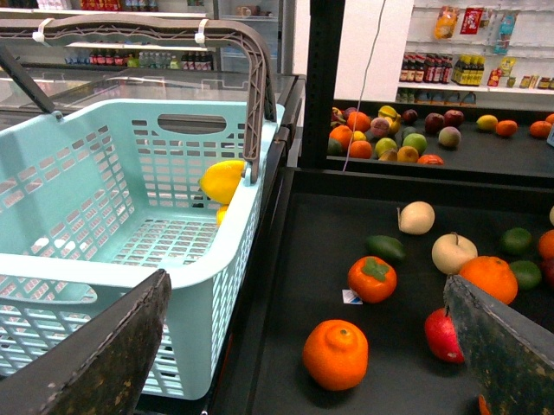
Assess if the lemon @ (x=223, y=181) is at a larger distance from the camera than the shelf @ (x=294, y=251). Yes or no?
No.

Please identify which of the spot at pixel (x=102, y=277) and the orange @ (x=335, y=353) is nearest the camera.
spot at pixel (x=102, y=277)

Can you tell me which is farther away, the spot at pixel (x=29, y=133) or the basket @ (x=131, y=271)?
spot at pixel (x=29, y=133)

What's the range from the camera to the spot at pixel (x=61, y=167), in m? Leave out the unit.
0.412

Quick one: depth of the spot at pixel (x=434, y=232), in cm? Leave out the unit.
80.8

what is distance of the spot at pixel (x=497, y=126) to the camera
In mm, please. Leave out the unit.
1473

